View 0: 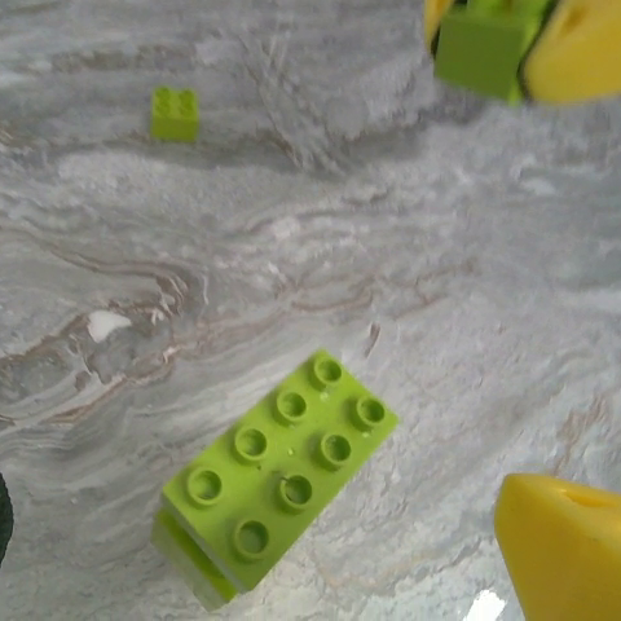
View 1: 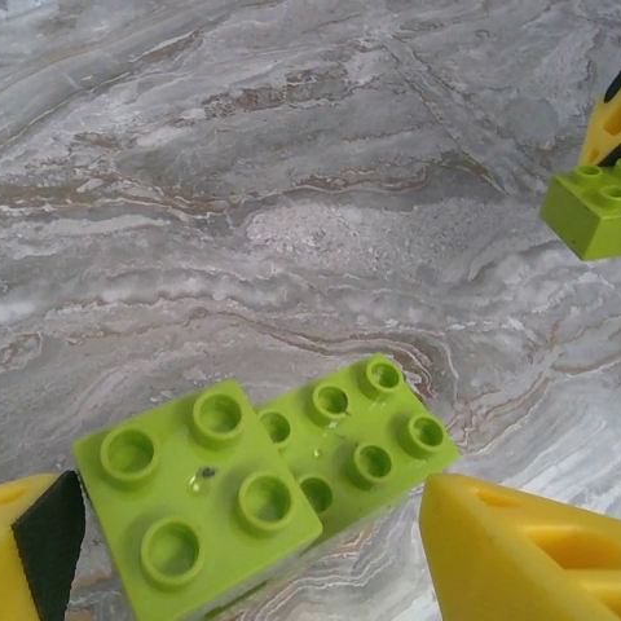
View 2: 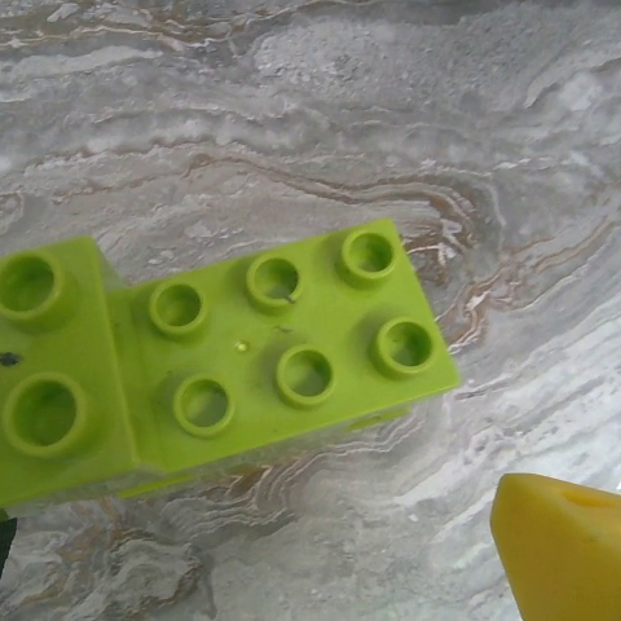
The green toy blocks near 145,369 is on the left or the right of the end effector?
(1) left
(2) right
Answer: 1
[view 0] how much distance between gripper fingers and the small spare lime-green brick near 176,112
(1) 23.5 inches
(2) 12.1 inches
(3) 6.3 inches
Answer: 2
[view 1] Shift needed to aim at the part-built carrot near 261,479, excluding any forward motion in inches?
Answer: right 0.1 inches, up 0.3 inches
